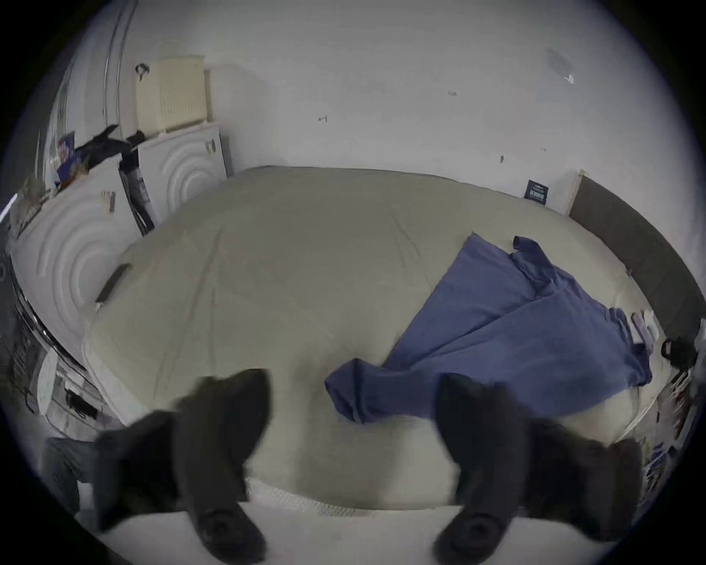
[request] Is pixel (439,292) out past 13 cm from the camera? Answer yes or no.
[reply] Yes
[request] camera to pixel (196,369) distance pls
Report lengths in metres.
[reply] The camera is 0.202 m from pixel (196,369).
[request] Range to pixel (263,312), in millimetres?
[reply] 275 mm, roughly.
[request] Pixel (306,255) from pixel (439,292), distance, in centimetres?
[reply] It comes to 23.4 cm.
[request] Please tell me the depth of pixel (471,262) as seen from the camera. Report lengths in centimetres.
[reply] 36.2 cm from the camera.
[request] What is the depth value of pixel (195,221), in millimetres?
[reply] Around 498 mm.
